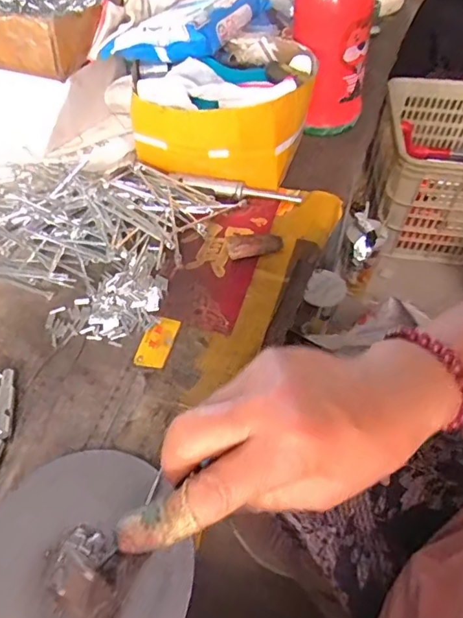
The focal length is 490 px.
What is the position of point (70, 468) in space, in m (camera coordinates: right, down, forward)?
(-0.103, 0.101, 0.321)

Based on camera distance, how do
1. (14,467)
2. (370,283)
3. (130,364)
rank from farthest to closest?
(370,283) → (130,364) → (14,467)

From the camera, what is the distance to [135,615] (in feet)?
0.91

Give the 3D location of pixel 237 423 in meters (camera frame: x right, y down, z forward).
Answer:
(0.003, 0.054, 0.240)

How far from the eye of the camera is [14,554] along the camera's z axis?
0.29 m

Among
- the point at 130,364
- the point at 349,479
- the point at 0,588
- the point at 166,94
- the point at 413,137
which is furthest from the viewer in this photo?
the point at 413,137

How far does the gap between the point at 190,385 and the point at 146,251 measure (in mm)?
147

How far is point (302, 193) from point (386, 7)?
466mm

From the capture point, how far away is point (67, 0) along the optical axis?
21.14 inches

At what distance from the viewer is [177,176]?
487mm

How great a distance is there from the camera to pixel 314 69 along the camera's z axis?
47.1cm

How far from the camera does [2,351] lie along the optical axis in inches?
15.22

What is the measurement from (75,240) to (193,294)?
126 millimetres

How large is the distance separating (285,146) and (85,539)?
352 mm

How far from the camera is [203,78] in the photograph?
444mm

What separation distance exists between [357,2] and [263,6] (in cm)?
14.2

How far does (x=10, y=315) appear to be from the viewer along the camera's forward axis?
41.0 cm

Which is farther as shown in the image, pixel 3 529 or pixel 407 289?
pixel 407 289

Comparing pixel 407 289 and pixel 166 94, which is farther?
pixel 407 289

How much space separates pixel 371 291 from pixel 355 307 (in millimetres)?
51

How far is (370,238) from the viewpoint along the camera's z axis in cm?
100.0

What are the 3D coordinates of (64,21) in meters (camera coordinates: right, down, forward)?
(-0.156, -0.268, 0.435)

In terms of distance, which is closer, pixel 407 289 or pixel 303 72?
pixel 303 72
